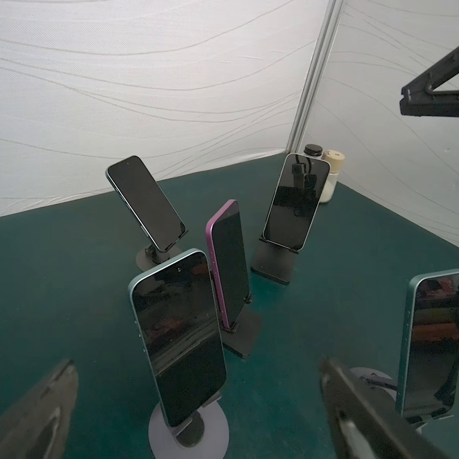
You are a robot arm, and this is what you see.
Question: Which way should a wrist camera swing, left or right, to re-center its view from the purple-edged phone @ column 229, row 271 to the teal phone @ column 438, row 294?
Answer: right

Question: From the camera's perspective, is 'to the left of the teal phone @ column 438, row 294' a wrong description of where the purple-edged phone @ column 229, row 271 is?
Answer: no

